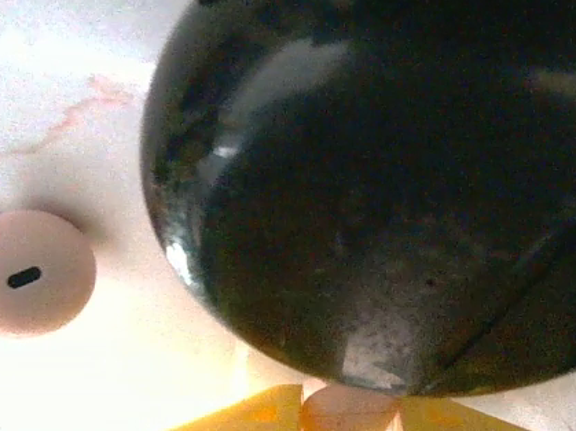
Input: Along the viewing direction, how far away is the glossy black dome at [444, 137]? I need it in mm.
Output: 35 mm
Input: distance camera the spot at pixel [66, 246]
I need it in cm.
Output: 6.9 cm
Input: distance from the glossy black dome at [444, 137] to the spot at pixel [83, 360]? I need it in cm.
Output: 8.4 cm
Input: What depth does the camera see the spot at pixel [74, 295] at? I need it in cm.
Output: 7.0 cm
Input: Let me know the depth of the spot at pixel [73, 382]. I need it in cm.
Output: 10.4 cm
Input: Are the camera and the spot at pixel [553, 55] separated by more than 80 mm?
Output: no
